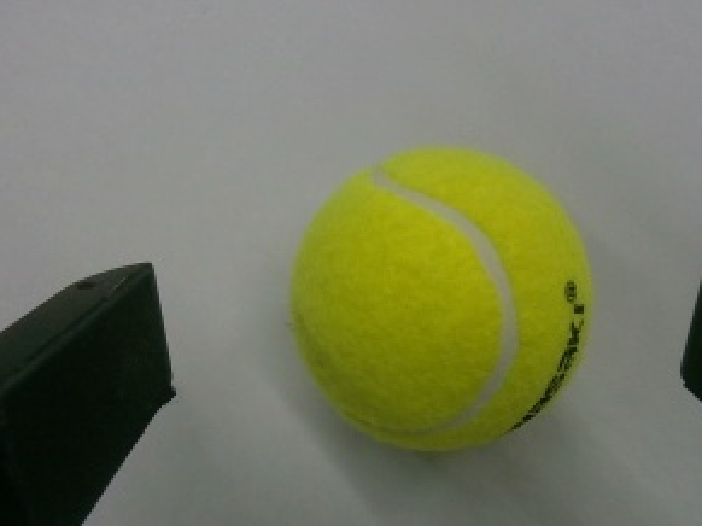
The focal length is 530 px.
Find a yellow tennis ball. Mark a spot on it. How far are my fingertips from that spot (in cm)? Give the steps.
Where the fingertips would meet: at (429, 319), depth ≈ 11.2 cm
Yellow tennis ball: at (442, 273), depth ≈ 9.2 cm
Forward = object depth - fingertip depth = 9.2 - 11.2 = -2.0 cm
Right of the fingertips ≈ 0.1 cm
Down from the fingertips ≈ -0.9 cm
Straight-line distance = sqrt(forward^2 + right^2 + down^2) = sqrt((-2.0)^2 + 0.1^2 + (-0.9)^2) = 2.2 cm
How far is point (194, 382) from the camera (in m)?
0.150
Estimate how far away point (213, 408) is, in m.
0.147
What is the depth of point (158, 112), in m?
0.188
